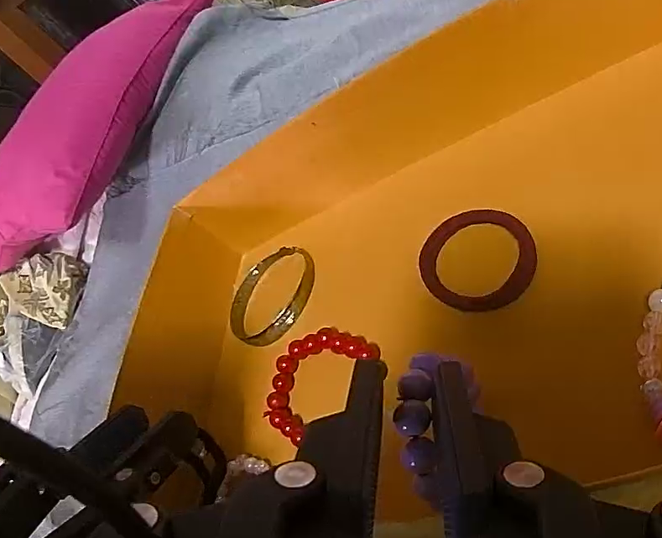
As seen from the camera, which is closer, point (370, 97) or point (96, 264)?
point (370, 97)

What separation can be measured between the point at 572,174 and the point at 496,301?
0.213 feet

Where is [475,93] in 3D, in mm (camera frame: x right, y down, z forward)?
(69, -85, 234)

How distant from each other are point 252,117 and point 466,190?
31.6 cm

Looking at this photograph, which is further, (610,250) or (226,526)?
(610,250)

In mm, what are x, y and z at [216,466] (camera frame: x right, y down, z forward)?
(-61, 101, 249)

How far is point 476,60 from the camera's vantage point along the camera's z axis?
8.67 inches

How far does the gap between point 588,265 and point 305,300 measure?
0.493 ft

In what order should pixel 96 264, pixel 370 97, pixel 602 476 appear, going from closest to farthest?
pixel 602 476 < pixel 370 97 < pixel 96 264

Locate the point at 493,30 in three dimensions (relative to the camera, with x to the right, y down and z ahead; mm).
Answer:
(71, -108, 207)

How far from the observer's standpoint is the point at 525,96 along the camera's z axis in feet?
0.756

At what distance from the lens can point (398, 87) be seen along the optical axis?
0.239 metres

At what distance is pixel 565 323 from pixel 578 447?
45 millimetres

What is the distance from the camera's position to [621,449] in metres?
0.127

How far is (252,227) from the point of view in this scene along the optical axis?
333mm

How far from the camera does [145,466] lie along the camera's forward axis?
0.598 feet

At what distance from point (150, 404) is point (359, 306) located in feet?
0.423

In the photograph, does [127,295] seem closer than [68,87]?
Yes

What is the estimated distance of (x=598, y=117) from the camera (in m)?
0.200

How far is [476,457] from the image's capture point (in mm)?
84

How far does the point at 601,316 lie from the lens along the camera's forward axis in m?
0.155

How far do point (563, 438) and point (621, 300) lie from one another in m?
0.050

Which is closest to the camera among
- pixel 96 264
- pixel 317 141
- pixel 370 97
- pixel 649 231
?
pixel 649 231
